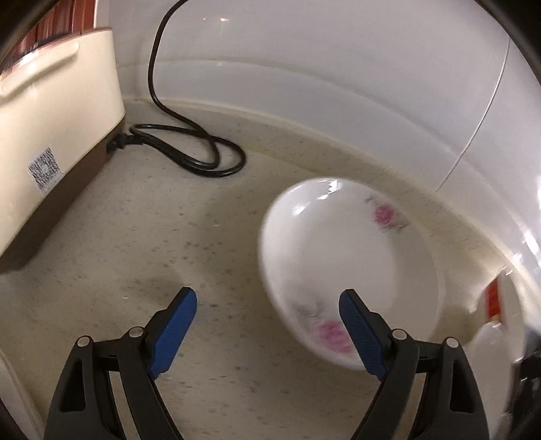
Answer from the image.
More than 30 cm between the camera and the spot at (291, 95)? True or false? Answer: false
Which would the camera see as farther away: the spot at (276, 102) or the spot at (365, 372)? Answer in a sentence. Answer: I'd go with the spot at (276, 102).
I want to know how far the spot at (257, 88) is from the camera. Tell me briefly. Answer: Roughly 17.4 cm from the viewpoint.
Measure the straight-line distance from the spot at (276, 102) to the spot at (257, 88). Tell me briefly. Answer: 2.5 cm
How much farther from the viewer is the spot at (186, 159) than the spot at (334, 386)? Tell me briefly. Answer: By about 8.1 cm.
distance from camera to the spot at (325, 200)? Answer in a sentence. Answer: The depth is 16.3 cm.
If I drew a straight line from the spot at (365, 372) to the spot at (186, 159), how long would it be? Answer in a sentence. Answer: The distance is about 22.6 cm.
